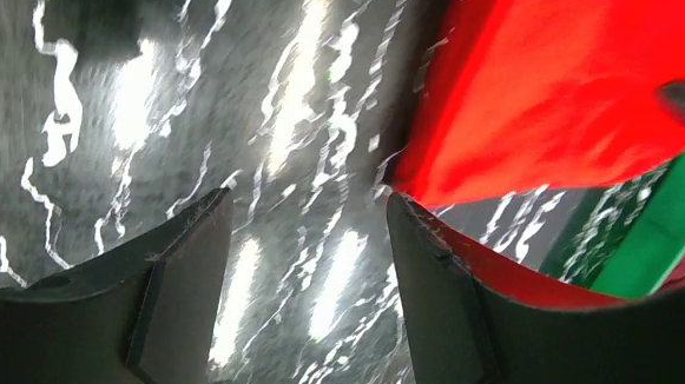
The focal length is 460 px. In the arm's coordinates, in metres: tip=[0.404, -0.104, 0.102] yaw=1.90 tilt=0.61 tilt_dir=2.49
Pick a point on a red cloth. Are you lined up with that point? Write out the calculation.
Red cloth: pixel (568, 31)
Spot straight below the gripper: (217, 98)
Offset right in the image ≈ 0.205 m
Offset up in the image ≈ 0.012 m
Image right, in the arm's axes = (cos(yaw), sin(yaw)) = (cos(1.90), sin(1.90)) = (-0.323, 0.946)
Image up, in the arm's axes = (-sin(yaw), cos(yaw)) = (-0.946, -0.323)
Move = offset right * image right + offset up * image up = 0.205 * (-0.323, 0.946) + 0.012 * (-0.946, -0.323) = (-0.078, 0.190) m
New position = tip + move = (0.404, -0.104) + (-0.078, 0.190) = (0.326, 0.086) m
Distance to move = sqrt((-0.078)^2 + 0.190^2) = 0.205 m
Lined up (within 0.02 m)? 0.205 >= 0.02, so no
